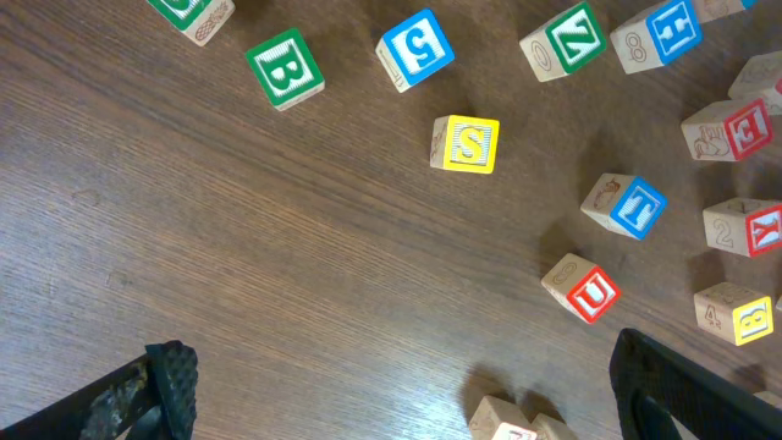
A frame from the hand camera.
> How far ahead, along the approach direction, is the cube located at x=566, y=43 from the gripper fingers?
17.3 centimeters in the pointing direction.
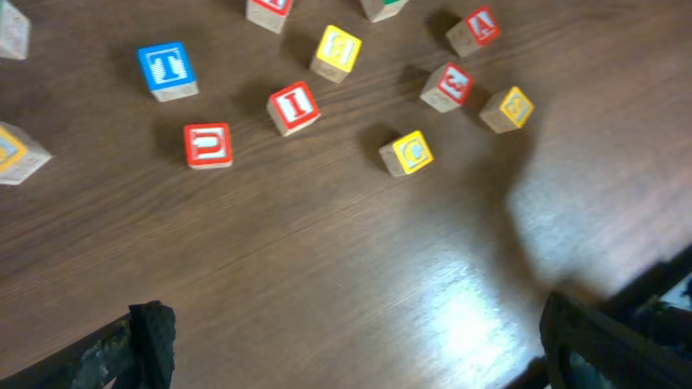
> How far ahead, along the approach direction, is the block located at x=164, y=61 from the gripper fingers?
19.4 centimeters in the pointing direction.
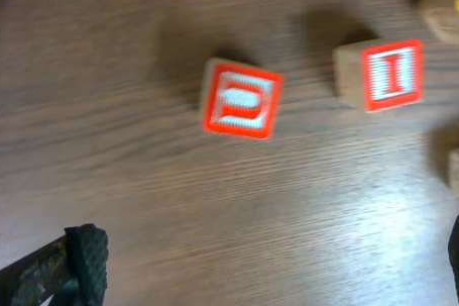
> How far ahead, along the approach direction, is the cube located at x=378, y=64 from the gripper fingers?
7.8 centimeters in the pointing direction.
